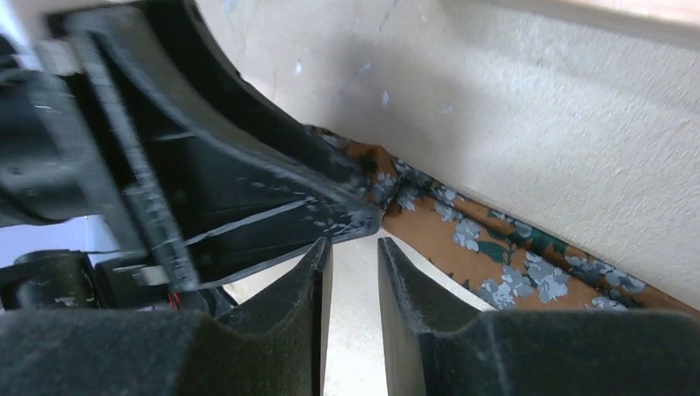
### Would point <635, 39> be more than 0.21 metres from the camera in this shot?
no

